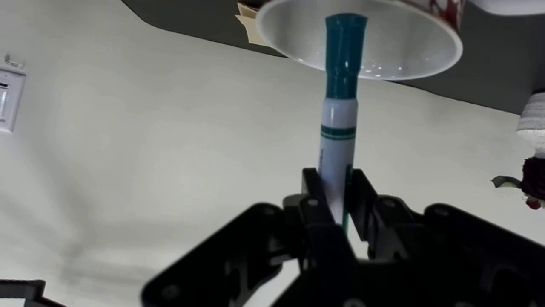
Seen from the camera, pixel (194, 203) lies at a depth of 642 mm.
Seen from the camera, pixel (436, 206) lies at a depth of 123 mm.
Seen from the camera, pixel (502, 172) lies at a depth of 613 mm.
